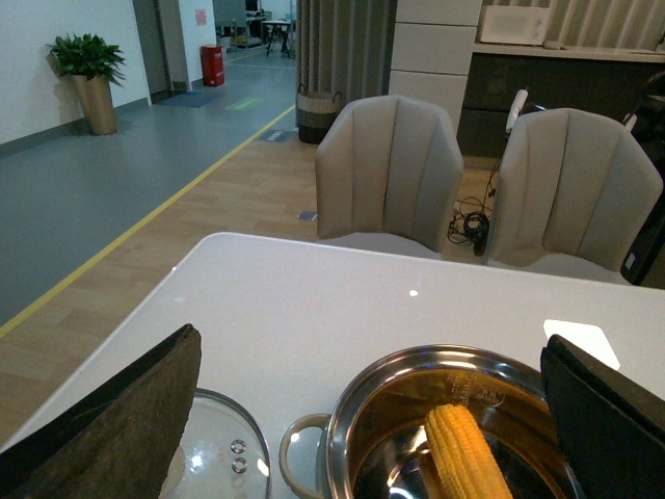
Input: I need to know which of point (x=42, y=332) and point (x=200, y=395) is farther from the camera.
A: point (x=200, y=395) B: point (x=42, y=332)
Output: B: point (x=42, y=332)
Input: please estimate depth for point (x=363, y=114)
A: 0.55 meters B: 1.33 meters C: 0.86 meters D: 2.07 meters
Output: B: 1.33 meters
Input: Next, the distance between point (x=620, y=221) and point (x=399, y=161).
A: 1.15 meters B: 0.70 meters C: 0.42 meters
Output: B: 0.70 meters
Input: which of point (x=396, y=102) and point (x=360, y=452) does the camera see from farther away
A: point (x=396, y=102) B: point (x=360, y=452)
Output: A: point (x=396, y=102)
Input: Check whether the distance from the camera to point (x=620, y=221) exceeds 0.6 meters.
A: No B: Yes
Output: B: Yes
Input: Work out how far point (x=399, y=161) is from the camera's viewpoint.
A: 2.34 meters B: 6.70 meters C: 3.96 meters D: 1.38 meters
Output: D: 1.38 meters
